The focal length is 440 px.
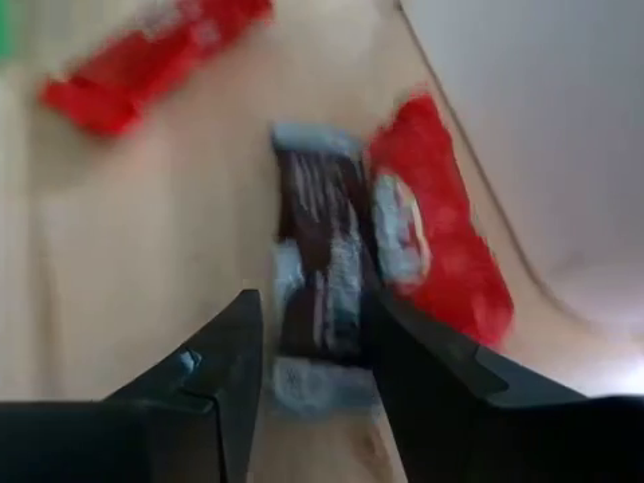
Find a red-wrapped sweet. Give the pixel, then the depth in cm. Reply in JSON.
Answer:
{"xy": [435, 230], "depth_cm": 12.0}

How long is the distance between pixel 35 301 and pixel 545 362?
14.1 cm

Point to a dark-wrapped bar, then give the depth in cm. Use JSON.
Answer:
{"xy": [318, 269], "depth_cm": 11.1}

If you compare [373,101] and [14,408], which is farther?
[373,101]

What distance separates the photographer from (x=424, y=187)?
0.410ft

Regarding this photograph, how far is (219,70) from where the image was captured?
0.158 metres

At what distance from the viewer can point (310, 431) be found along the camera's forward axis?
0.106 m

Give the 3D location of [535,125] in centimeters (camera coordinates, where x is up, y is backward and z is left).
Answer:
(3.3, -12.8, -6.0)

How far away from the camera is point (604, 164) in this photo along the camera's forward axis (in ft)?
0.357

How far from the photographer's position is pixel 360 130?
16.0 cm

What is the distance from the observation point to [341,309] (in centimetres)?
10.6

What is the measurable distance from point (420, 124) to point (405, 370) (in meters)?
0.077

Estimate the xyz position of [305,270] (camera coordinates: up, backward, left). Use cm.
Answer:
(-0.7, -11.1, 0.5)

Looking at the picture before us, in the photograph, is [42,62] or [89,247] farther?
[42,62]

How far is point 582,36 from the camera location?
109 mm

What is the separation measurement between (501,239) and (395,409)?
82 millimetres

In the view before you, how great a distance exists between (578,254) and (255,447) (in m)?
0.097

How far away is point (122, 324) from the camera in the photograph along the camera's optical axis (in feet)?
0.349

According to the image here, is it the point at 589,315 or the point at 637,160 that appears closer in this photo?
the point at 637,160
